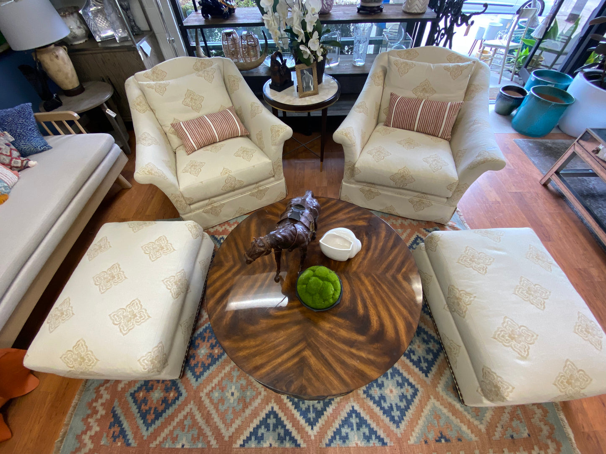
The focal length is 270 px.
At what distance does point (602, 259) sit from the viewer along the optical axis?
1716 mm

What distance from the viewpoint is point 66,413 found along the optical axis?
49.7 inches

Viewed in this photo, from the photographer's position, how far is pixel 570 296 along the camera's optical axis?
1112mm

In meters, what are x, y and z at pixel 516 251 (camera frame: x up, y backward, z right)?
(-0.12, -1.25, 1.00)

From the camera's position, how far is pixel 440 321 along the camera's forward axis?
1.29m

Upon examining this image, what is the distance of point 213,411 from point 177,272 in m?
0.67

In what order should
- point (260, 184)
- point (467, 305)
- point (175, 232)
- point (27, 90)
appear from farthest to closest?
point (27, 90), point (260, 184), point (175, 232), point (467, 305)

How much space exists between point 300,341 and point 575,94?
325 cm

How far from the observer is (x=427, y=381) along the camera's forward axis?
1292 millimetres

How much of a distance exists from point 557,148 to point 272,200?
2665 millimetres

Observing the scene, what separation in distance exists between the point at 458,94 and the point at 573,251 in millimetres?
1285

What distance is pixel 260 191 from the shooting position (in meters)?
1.88

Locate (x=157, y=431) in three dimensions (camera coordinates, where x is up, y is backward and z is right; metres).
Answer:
(-0.92, -1.20, -0.66)

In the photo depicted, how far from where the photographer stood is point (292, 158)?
2469 millimetres

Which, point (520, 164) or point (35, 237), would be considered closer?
point (35, 237)

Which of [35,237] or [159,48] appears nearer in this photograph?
[35,237]

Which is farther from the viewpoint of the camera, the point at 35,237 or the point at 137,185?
the point at 137,185

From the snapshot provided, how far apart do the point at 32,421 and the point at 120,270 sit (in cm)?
82

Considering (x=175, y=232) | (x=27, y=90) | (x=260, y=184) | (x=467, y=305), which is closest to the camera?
(x=467, y=305)

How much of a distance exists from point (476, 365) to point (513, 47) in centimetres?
354

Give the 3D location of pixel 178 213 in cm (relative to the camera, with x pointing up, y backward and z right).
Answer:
(10, -207, -97)

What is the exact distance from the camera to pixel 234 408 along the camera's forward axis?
1.25 m

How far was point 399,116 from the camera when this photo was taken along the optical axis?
1884 millimetres
